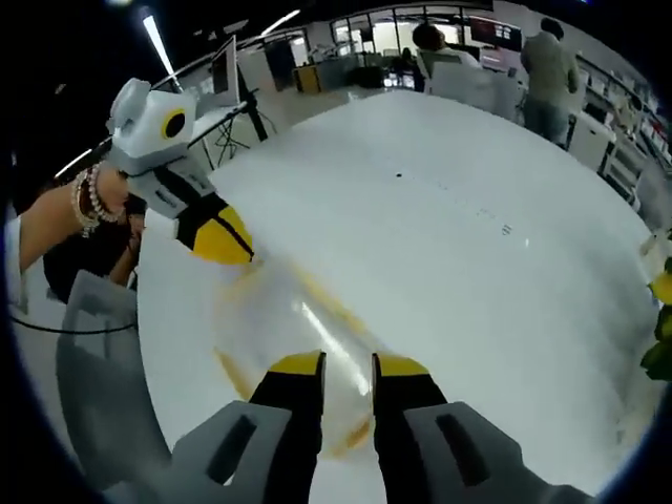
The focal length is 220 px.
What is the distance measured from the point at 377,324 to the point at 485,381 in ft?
0.458

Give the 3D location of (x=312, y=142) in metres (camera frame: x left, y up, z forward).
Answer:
(0.086, 0.306, 0.542)

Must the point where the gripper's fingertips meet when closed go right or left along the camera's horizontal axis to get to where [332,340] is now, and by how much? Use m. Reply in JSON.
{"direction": "left", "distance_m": 0.024}

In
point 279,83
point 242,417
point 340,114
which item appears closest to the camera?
point 242,417

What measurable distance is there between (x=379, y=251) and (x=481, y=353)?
0.594 feet

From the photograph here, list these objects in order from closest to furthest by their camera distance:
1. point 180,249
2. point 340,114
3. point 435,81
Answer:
point 180,249 → point 340,114 → point 435,81

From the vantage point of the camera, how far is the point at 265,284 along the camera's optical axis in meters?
0.292

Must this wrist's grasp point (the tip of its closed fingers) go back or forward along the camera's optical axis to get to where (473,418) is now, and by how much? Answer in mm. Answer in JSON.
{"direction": "back", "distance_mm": 80}

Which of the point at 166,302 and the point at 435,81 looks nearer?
the point at 166,302

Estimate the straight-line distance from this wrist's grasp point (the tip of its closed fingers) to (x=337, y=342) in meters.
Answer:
0.111

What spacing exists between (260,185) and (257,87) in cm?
523.8

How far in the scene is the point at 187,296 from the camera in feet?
0.992

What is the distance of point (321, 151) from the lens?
19.48 inches

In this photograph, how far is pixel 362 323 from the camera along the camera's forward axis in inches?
9.36

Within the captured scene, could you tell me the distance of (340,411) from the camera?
18.4 cm

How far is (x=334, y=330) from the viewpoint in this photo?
238 millimetres

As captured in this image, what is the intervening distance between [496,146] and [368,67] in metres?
4.823

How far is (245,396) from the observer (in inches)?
7.91

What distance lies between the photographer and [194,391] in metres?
0.205

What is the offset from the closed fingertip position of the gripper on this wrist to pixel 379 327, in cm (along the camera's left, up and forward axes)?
(-2.7, -2.3, 10.5)

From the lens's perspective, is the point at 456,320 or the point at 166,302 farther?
the point at 166,302

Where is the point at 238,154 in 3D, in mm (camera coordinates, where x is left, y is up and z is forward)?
(342, 327, 613)

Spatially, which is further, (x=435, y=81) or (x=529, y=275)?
(x=435, y=81)

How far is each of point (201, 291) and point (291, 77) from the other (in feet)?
17.865

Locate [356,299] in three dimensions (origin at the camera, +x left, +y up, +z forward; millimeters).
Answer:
(-14, -52, 256)

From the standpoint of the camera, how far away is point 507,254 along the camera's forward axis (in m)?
0.250

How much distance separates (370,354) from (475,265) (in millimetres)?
173
